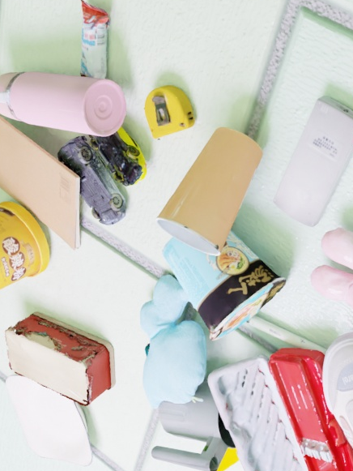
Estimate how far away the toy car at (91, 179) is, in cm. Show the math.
Edges: (70, 139), (119, 221)
Actual size: about 12.2 cm
Size in the image = sqrt((119 - 70)^2 + (221 - 139)^2) = 96 px
Focal length: about 740 px
Distance from the camera = focal length * actual size / size in the image = 740 * 12.2 / 96 = 94.0 cm
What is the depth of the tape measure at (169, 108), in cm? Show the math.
Edges: (160, 86), (176, 132)
Actual size: about 5.6 cm
Size in the image = sqrt((176 - 160)^2 + (132 - 86)^2) = 49 px
Distance from the camera = focal length * actual size / size in the image = 740 * 5.6 / 49 = 84.6 cm
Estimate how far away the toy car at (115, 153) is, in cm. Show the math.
Edges: (96, 136), (130, 185)
Actual size: about 7.3 cm
Size in the image = sqrt((130 - 96)^2 + (185 - 136)^2) = 60 px
Distance from the camera = focal length * actual size / size in the image = 740 * 7.3 / 60 = 90.0 cm
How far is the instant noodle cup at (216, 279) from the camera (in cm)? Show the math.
Edges: (171, 238), (227, 334)
Actual size: about 12.8 cm
Size in the image = sqrt((227 - 171)^2 + (334 - 238)^2) = 111 px
Distance from the camera = focal length * actual size / size in the image = 740 * 12.8 / 111 = 85.3 cm
